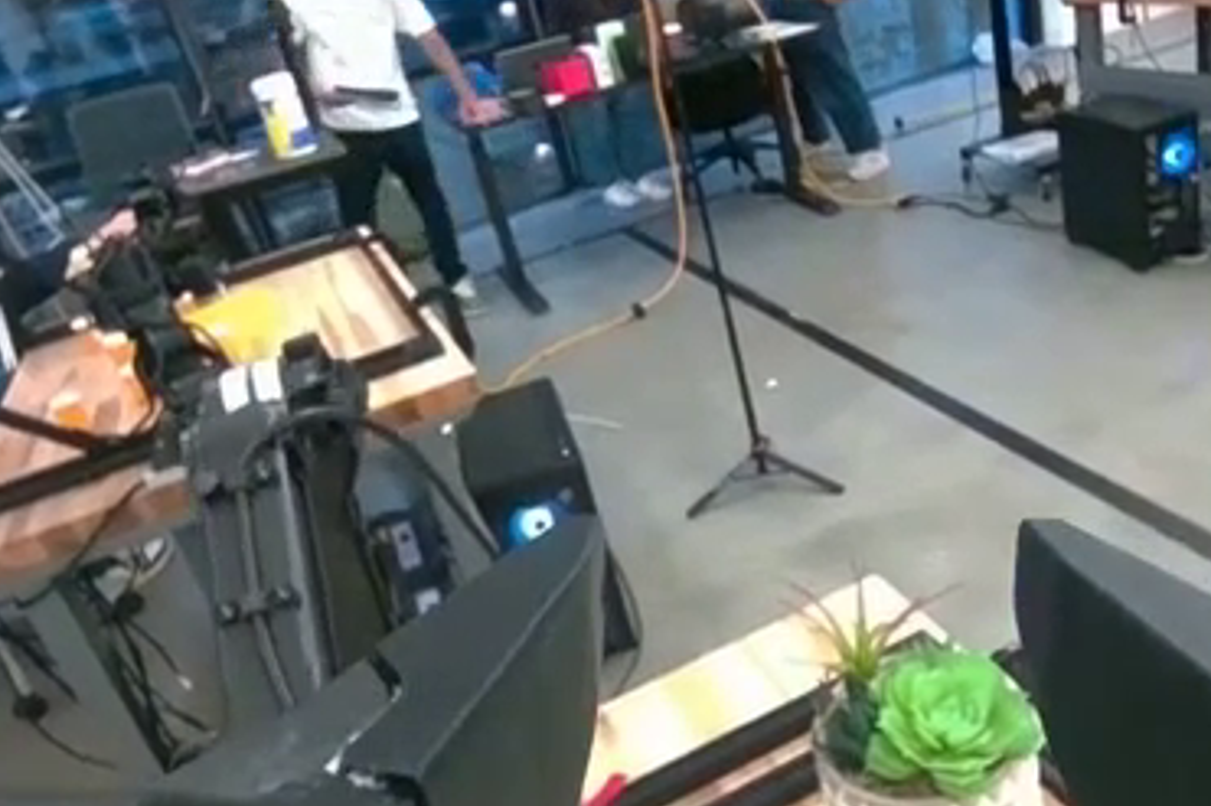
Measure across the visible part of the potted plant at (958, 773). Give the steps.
Actual span ≈ 12.3 cm
Endpoints: (820, 773), (1036, 773)
Apparent span = 1036 − 820 = 216 px
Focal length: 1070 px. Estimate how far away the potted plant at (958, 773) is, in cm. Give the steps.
Depth = focal length × actual span / apparent span = 1070 × 12.3 / 216 = 60.9 cm
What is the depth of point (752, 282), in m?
4.348
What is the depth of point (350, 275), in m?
2.355
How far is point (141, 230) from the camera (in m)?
2.021
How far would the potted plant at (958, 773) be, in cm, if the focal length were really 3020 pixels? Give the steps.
Depth = focal length × actual span / apparent span = 3020 × 12.3 / 216 = 172.0 cm
